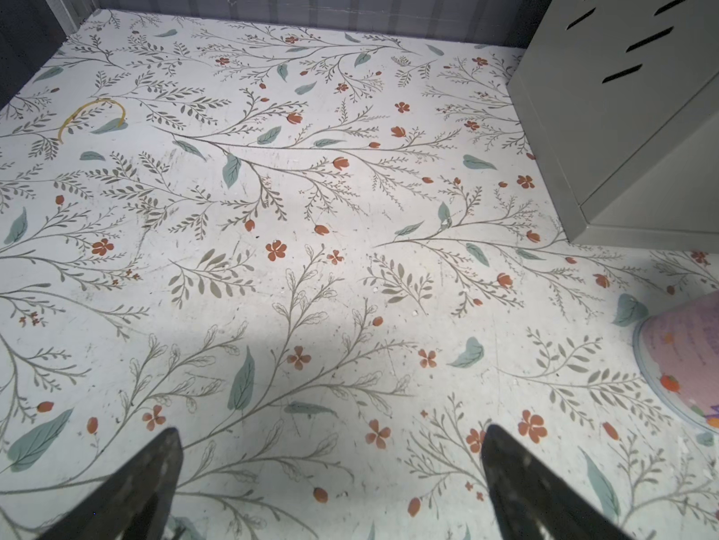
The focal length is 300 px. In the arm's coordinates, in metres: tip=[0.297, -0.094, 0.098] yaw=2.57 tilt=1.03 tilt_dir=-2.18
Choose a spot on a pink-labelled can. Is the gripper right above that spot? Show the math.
Pink-labelled can: at (676, 358)
Where the gripper would land: (320, 459)
Offset right in the picture ≈ 0.212 m
Offset up in the picture ≈ 0.045 m
Picture right, in the arm's axes = (cos(yaw), sin(yaw)) = (cos(2.57), sin(2.57)) = (-0.841, 0.541)
Picture up, in the arm's axes = (-sin(yaw), cos(yaw)) = (-0.541, -0.841)
Move = offset right · picture right + offset up · picture up = 0.212 · (-0.841, 0.541) + 0.045 · (-0.541, -0.841) = (-0.203, 0.077) m
Target = tip + move = (0.297, -0.094) + (-0.203, 0.077) = (0.094, -0.017) m
Length of the move = √((-0.203)² + 0.077²) = 0.217 m
Lined up (within 0.02 m)? 0.217 ≥ 0.02, so no
